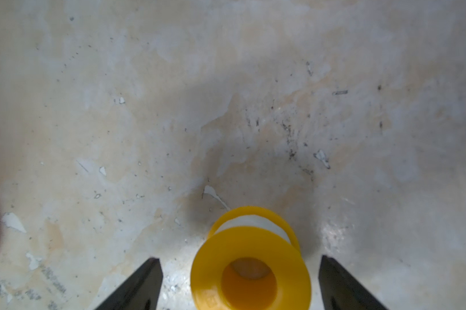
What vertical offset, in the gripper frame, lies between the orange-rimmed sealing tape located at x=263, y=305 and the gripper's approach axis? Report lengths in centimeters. 1.6 cm down
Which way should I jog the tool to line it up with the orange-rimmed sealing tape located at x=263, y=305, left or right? right
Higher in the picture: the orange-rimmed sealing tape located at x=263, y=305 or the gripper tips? the gripper tips
